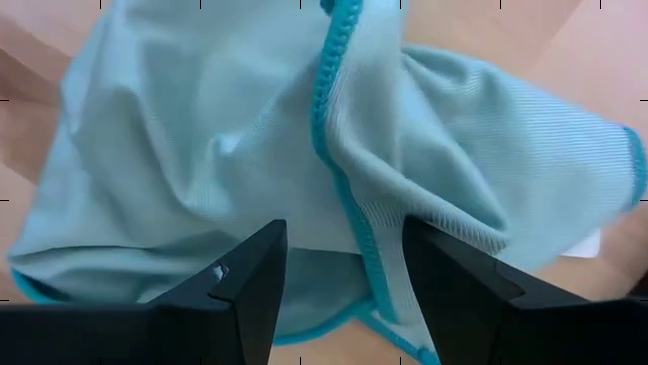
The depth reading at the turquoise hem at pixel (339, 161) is 9.6 centimeters.
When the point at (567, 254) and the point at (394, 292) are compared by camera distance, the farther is the point at (567, 254).
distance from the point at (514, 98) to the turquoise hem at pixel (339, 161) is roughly 8.0 centimeters
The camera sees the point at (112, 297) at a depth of 14.8 centimeters.
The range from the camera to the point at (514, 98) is 12.6 centimeters.
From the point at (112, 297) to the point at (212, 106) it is 9.8 centimeters.
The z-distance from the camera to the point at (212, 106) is 13.5 centimeters.
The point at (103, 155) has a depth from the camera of 13.3 centimeters.
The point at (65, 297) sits 14.5 centimeters from the camera.
